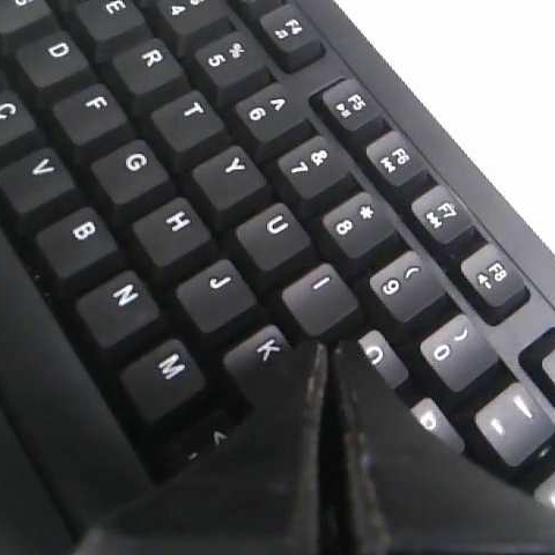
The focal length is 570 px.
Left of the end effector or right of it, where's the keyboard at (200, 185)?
left
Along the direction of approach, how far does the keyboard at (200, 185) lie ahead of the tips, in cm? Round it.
4 cm
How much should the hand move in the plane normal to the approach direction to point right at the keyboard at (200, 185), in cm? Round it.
left by 3 cm; up by 4 cm
